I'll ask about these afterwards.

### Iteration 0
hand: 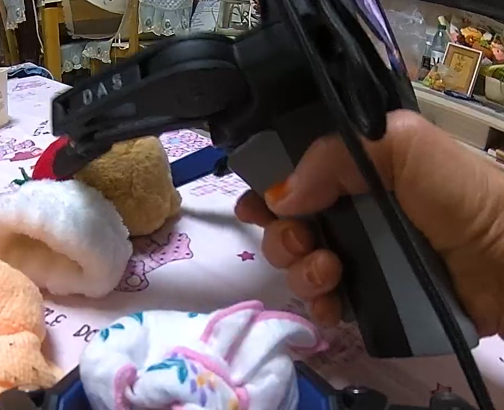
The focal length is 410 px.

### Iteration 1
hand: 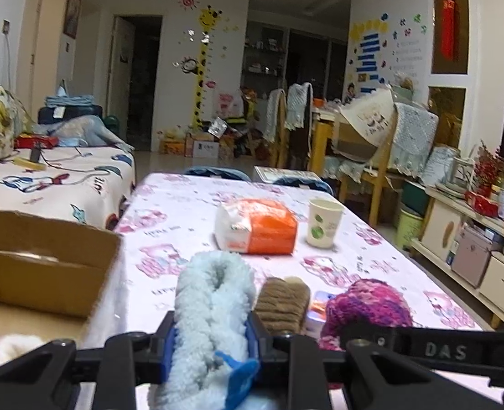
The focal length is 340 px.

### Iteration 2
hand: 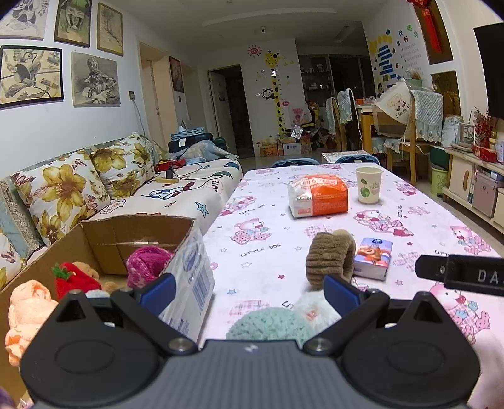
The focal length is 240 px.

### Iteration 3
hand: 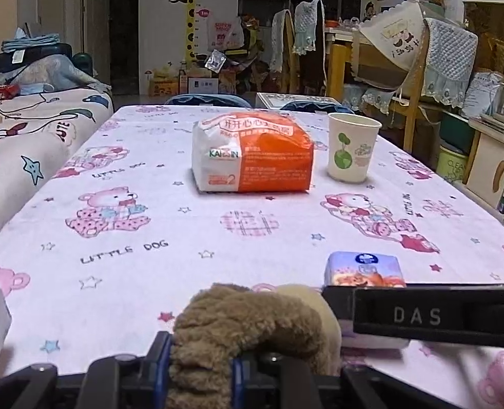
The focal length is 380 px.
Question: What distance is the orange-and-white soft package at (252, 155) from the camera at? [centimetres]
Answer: about 33.6 cm

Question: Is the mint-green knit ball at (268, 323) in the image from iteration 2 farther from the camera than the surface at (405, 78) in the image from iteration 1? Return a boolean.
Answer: false

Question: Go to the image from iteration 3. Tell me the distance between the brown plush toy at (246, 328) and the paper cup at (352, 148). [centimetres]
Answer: about 31.6 cm

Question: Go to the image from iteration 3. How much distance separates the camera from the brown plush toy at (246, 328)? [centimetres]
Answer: about 11.0 cm

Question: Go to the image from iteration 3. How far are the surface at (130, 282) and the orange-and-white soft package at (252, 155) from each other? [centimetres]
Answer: about 16.6 cm

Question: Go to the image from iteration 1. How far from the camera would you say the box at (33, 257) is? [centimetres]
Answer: about 22.9 cm

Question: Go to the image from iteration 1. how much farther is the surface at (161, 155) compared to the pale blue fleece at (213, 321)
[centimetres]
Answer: about 341.4 cm

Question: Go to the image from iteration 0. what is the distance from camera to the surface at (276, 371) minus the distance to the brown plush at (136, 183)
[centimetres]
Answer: about -8.5 cm

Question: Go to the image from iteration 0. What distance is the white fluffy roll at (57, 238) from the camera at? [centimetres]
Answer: about 14.9 cm

